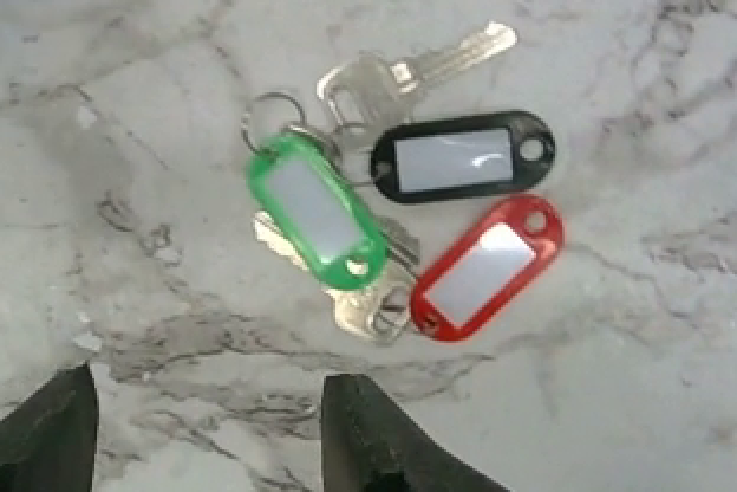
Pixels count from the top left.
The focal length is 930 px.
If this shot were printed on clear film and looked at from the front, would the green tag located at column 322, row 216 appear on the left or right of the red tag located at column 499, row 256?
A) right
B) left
B)
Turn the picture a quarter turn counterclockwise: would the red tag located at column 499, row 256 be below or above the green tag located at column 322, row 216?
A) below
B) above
B)
